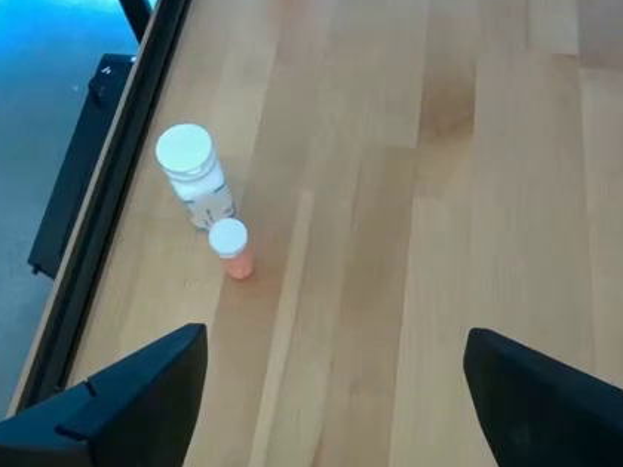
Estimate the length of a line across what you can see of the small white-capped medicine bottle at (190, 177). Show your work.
True span ≈ 3.5 cm
Endpoints: (173, 186), (218, 164)
Span in pixels = √((218 − 173)² + (186 − 164)²) = 50 px
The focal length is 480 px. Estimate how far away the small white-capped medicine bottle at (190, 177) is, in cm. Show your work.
Depth = focal length × true span ÷ span in pixels = 480 × 3.5 ÷ 50 = 33.6 cm
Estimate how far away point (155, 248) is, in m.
0.394
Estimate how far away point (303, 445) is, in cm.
33.4
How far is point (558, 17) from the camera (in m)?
0.463
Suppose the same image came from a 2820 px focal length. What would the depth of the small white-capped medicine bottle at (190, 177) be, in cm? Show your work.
Depth = focal length × true span ÷ span in pixels = 2820 × 3.5 ÷ 50 = 197.4 cm
